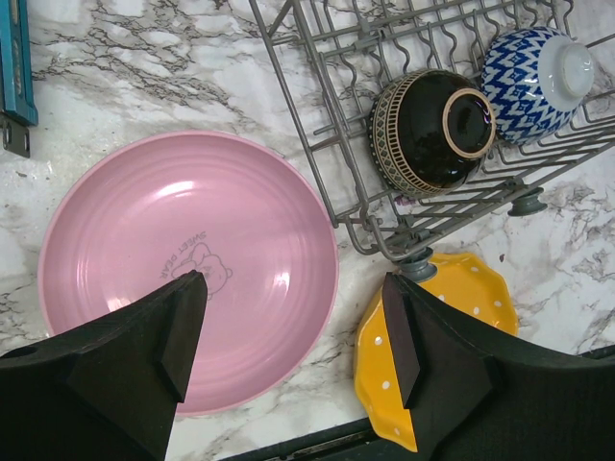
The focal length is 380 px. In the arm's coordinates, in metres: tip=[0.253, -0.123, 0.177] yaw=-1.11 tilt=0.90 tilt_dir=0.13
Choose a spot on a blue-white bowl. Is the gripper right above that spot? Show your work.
Blue-white bowl: at (536, 72)
Where the gripper would land: (226, 253)
Offset right in the image ≈ 0.269 m
Offset up in the image ≈ 0.160 m
Image right, in the arm's axes = (cos(yaw), sin(yaw)) = (cos(-1.11), sin(-1.11)) = (0.445, -0.896)
Image up, in the arm's axes = (-sin(yaw), cos(yaw)) = (0.896, 0.445)
Move = offset right × image right + offset up × image up = 0.269 × (0.445, -0.896) + 0.160 × (0.896, 0.445) = (0.263, -0.170) m
Goal = tip + move = (0.253, -0.123) + (0.263, -0.170) = (0.516, -0.293) m
Length of the move = √(0.263² + (-0.170)²) = 0.313 m
Lined up (within 0.02 m)? 0.313 ≥ 0.02, so no
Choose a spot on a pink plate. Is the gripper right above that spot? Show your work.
Pink plate: at (176, 204)
Where the gripper would land: (226, 253)
Offset right in the image ≈ -0.036 m
Offset up in the image ≈ 0.037 m
Image right, in the arm's axes = (cos(yaw), sin(yaw)) = (cos(-1.11), sin(-1.11)) = (0.445, -0.896)
Image up, in the arm's axes = (-sin(yaw), cos(yaw)) = (0.896, 0.445)
Move = offset right × image right + offset up × image up = -0.036 × (0.445, -0.896) + 0.037 × (0.896, 0.445) = (0.017, 0.049) m
Goal = tip + move = (0.253, -0.123) + (0.017, 0.049) = (0.270, -0.074) m
Length of the move = √(0.017² + 0.049²) = 0.052 m
Lined up (within 0.02 m)? 0.052 ≥ 0.02, so no
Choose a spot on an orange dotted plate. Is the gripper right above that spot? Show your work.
Orange dotted plate: at (464, 283)
Where the gripper would land: (226, 253)
Offset right in the image ≈ 0.240 m
Offset up in the image ≈ -0.039 m
Image right, in the arm's axes = (cos(yaw), sin(yaw)) = (cos(-1.11), sin(-1.11)) = (0.445, -0.896)
Image up, in the arm's axes = (-sin(yaw), cos(yaw)) = (0.896, 0.445)
Move = offset right × image right + offset up × image up = 0.240 × (0.445, -0.896) + (-0.039) × (0.896, 0.445) = (0.072, -0.232) m
Goal = tip + move = (0.253, -0.123) + (0.072, -0.232) = (0.325, -0.355) m
Length of the move = √(0.072² + (-0.232)²) = 0.243 m
Lined up (within 0.02 m)? 0.243 ≥ 0.02, so no
